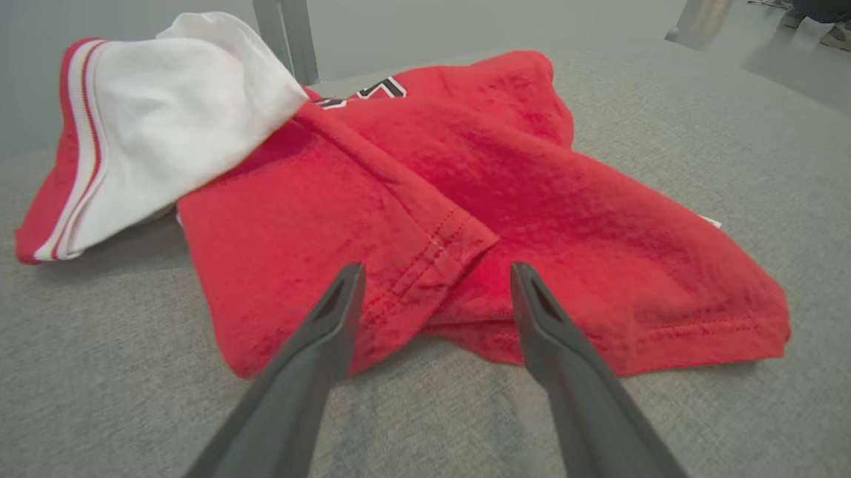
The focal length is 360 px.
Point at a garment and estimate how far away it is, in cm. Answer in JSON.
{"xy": [421, 178], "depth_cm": 12.7}
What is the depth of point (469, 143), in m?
0.141
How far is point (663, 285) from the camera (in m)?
0.144
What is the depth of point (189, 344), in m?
0.141
